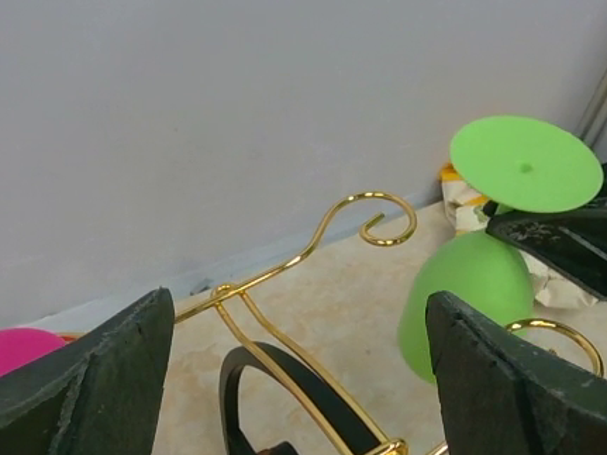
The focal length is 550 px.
### What is the Euclidean distance between the surface at <83, 375> and the surface at <392, 317>? [mm] Answer in JSON.
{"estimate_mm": 530}

### Along the viewing direction, how far away is the surface at <606, 195>? [mm] Answer in JSON.
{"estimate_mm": 292}

### At what distance from the camera does the surface at <95, 195> appear? [mm] Answer in JSON.
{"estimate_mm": 494}

### Seen from the camera, which is farther off, the surface at <392, 317> or the surface at <278, 76>? Answer in JSON.
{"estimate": "surface at <392, 317>"}

### Guess how far the surface at <296, 88> is from the lens. [mm] Answer in JSON.
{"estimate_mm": 533}

### How far is it from the surface at <95, 195> over to the surface at <296, 88>? [mm] Answer in JSON.
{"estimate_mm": 213}

### The surface at <507, 51> and the surface at <83, 375>: which one is nearer to the camera? Answer in JSON.
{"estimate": "surface at <83, 375>"}

### How far is the surface at <606, 195> to the surface at <278, 76>? [mm] Answer in JSON.
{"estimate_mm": 314}

